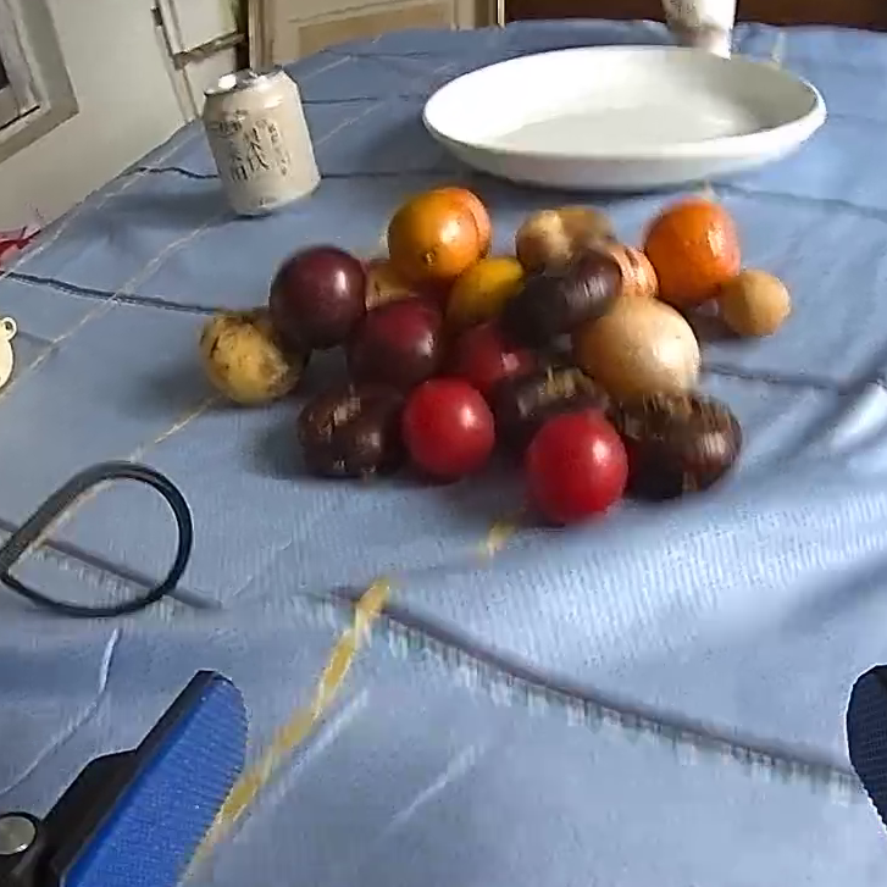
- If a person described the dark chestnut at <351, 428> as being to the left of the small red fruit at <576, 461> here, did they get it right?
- yes
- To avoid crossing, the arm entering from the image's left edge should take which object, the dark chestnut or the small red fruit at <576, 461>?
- the dark chestnut
